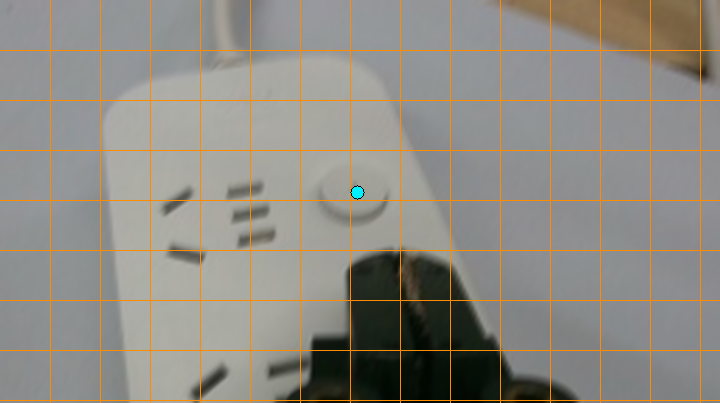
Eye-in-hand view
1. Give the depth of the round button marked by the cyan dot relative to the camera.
About 12.8 cm
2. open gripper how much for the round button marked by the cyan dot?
About 1.4 cm
